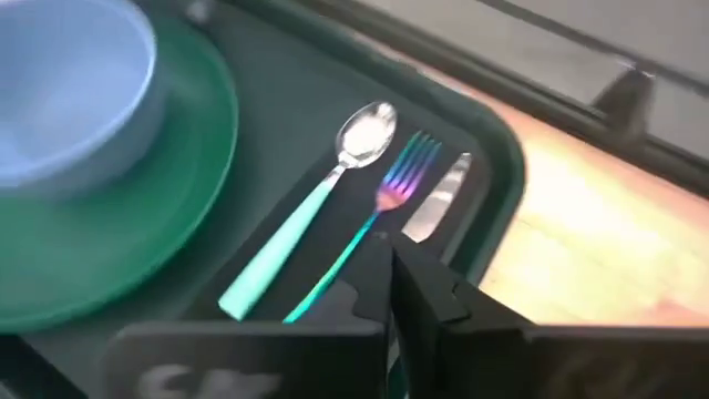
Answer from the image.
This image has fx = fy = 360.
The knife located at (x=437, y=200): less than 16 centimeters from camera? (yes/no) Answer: No
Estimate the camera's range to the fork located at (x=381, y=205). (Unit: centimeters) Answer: Estimated at 28.9 centimeters.
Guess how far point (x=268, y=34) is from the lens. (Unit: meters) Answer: The depth is 0.360 meters.
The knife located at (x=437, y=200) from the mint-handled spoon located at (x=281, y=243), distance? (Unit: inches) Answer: I get 5.1 inches.
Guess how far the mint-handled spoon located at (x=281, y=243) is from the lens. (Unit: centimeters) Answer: Around 26.0 centimeters.
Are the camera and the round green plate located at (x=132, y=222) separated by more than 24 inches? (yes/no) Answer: No
